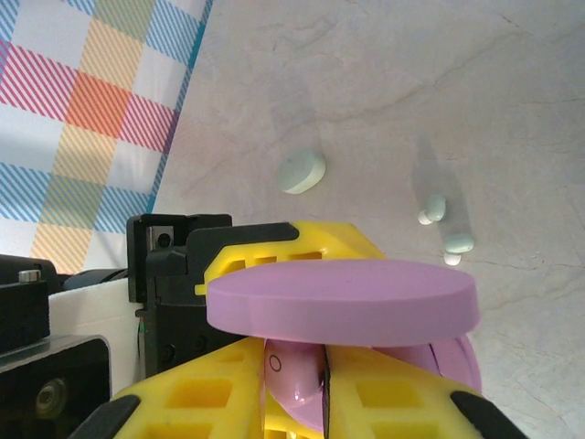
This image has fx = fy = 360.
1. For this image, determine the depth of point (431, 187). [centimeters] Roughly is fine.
Somewhere near 30 cm.
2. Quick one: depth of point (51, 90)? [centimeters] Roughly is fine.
56 cm or so.
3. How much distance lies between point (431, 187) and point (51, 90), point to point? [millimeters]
I'd say 587 mm.
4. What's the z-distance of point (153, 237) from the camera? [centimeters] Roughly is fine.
It's roughly 14 cm from the lens.
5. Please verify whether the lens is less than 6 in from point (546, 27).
No
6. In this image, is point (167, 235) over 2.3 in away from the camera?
Yes
